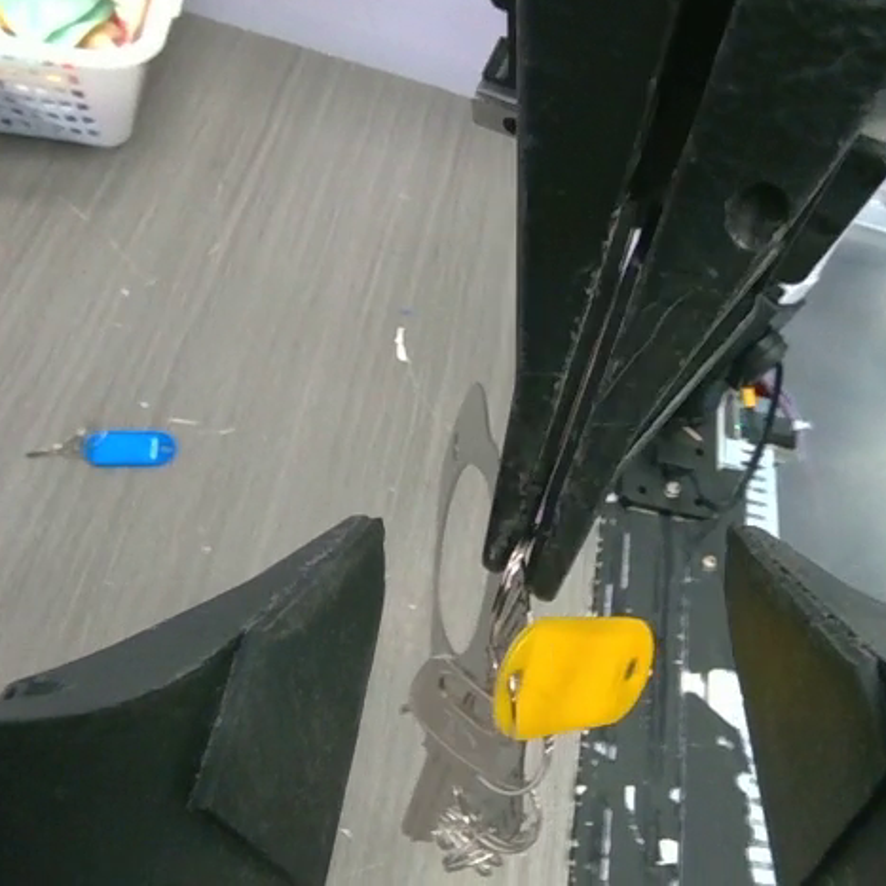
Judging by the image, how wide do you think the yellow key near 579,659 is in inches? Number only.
0.8
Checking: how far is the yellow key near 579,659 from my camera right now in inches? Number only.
5.8
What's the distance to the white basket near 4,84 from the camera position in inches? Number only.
20.0
